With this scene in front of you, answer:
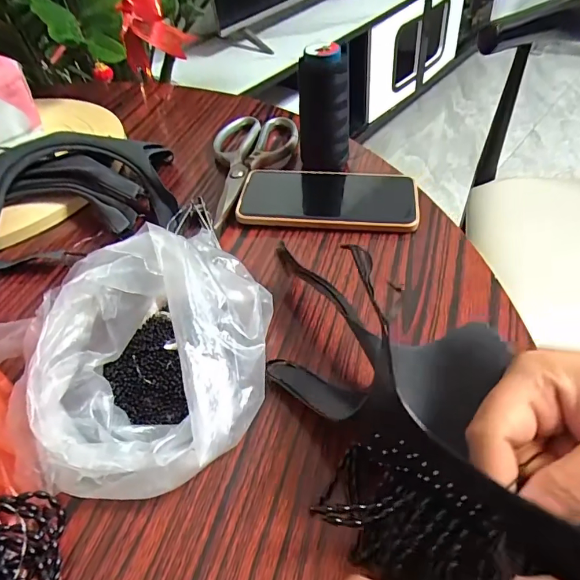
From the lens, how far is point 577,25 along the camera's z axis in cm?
67.4

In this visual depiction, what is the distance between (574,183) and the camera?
0.829 m

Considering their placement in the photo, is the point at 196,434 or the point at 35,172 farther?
the point at 35,172

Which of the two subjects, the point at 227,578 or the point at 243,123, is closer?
the point at 227,578

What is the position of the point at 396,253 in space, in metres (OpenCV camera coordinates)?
(0.091, -0.031, 0.372)

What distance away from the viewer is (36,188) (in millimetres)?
411

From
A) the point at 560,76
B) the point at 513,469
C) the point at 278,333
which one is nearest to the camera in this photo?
the point at 513,469

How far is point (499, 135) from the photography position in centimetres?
84.7

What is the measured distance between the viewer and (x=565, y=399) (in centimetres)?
18.6

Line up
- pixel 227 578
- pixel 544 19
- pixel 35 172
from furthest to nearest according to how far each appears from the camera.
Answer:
pixel 544 19 → pixel 35 172 → pixel 227 578

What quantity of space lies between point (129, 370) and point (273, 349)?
98mm

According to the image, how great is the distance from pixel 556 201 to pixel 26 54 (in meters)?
0.930

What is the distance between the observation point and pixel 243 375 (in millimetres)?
256

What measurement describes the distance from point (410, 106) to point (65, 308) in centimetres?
211.2

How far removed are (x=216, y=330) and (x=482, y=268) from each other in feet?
0.716

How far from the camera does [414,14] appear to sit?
178.9cm

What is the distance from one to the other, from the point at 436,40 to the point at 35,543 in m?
2.589

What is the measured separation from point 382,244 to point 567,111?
219.6 centimetres

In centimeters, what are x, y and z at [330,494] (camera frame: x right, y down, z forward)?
(2.2, 11.3, 24.2)

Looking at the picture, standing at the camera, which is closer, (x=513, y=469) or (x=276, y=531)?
(x=513, y=469)

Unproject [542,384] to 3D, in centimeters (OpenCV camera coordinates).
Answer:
(10.9, 4.1, 19.0)

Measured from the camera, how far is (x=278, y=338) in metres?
0.314

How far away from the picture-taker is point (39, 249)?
0.404m
